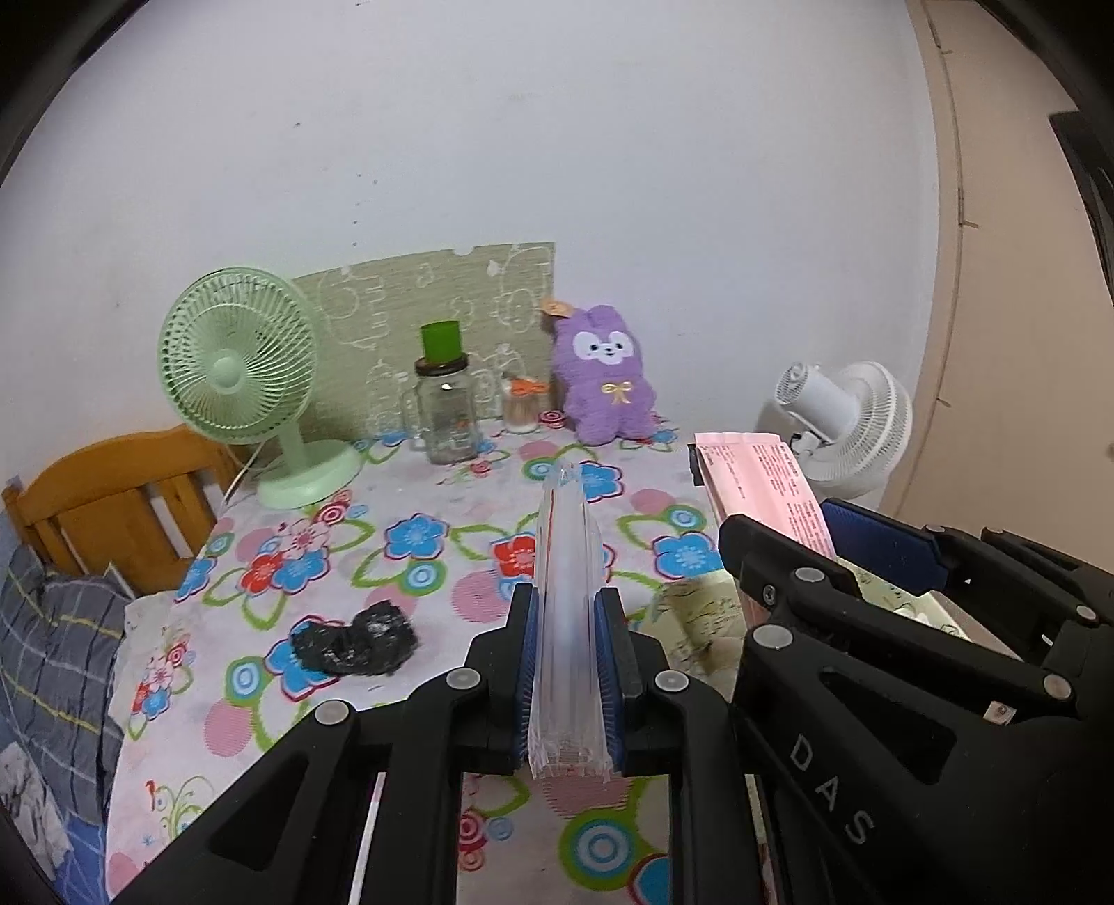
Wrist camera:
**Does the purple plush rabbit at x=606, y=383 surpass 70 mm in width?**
Yes.

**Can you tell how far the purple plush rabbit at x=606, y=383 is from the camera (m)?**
It's about 0.584 m away.

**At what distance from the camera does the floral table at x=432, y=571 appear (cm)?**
39.6 cm, roughly.

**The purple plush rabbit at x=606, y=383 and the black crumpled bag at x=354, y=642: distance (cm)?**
~45.4 cm

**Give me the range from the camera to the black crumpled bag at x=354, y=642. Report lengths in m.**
I'd say 0.288 m.

